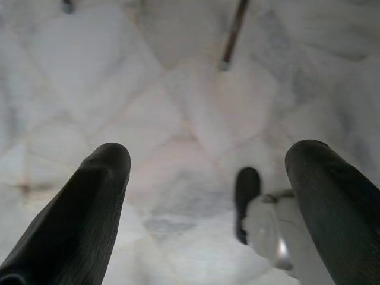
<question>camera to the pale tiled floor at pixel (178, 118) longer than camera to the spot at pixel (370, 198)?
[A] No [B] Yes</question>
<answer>B</answer>
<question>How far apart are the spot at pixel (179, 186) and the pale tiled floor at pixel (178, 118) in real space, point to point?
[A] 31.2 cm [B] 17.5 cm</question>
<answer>B</answer>
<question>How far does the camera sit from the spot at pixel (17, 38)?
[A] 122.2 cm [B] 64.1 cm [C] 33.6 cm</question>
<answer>B</answer>
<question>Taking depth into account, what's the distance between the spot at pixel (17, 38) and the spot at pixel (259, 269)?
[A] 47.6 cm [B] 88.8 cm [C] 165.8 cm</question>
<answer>B</answer>
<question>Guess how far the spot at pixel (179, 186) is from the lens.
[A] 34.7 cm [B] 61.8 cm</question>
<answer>B</answer>
